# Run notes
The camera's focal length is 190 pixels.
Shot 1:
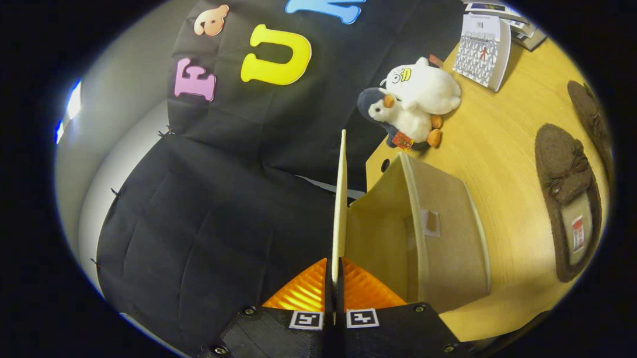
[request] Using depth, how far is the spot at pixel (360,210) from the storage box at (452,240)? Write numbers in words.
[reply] Twenty-three centimetres.
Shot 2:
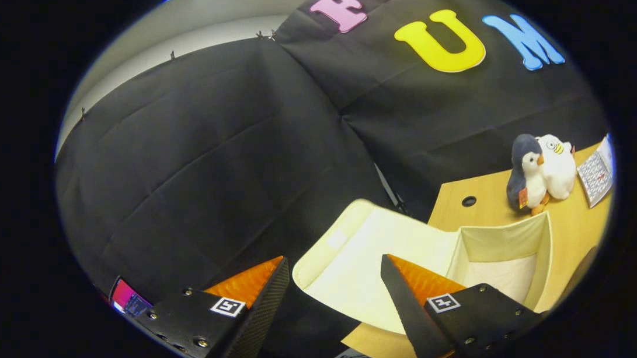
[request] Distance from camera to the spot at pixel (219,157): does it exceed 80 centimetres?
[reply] No.
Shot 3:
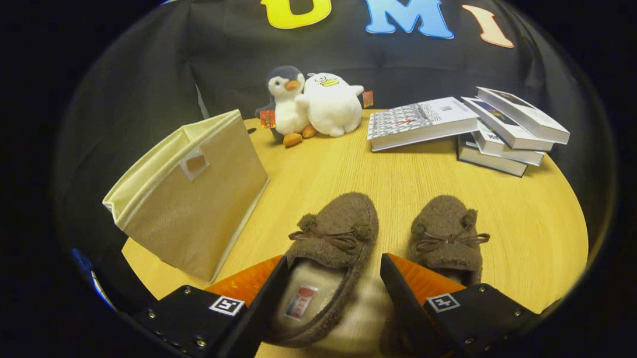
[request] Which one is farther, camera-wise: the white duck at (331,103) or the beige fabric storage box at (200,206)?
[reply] The white duck.
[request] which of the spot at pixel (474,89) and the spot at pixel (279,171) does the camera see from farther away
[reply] The spot at pixel (474,89).
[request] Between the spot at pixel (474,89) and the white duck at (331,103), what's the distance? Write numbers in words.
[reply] Sixty-three centimetres.
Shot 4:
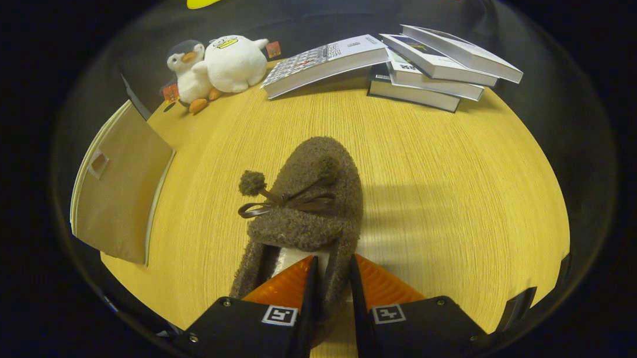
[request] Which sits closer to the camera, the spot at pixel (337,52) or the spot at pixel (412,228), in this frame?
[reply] The spot at pixel (412,228).
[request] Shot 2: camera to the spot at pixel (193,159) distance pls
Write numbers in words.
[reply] Fifty-three centimetres.
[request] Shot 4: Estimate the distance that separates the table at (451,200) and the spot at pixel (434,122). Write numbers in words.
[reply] Fifteen centimetres.
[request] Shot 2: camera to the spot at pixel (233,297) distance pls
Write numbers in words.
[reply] Eight centimetres.
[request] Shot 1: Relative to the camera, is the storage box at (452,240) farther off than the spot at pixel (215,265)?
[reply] No.
